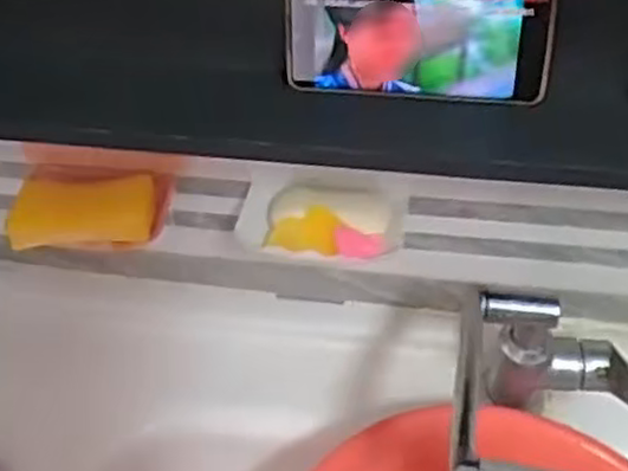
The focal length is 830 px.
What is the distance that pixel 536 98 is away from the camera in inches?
20.77

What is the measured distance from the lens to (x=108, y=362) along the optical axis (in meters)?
0.72

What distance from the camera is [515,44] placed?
0.51m

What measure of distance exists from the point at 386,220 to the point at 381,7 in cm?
18.7

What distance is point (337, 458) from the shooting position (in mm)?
636

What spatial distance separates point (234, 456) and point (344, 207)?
0.26 metres

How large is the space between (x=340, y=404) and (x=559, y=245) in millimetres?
244

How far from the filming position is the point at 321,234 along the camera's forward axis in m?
0.63

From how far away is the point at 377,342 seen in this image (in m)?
0.77

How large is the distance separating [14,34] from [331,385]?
0.41 metres

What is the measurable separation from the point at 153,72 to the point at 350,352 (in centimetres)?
32.2

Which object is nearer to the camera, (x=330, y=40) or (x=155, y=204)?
(x=330, y=40)

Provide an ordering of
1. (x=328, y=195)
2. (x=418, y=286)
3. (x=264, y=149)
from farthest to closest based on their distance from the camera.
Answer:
(x=418, y=286), (x=328, y=195), (x=264, y=149)

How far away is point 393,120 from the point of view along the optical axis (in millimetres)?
769

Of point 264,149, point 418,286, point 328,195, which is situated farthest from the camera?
point 418,286

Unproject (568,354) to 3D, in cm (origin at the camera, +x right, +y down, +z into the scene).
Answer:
(19.9, 9.3, 64.6)

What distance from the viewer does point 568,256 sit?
682 millimetres

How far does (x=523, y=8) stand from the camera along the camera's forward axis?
50.0 cm

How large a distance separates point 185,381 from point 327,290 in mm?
153

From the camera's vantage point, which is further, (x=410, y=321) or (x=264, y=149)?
(x=410, y=321)

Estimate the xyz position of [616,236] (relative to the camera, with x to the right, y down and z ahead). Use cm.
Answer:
(24.4, 0.0, 66.2)

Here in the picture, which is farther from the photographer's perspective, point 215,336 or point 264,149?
point 215,336

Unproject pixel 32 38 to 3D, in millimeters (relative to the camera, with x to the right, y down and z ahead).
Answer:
(-239, -167, 699)
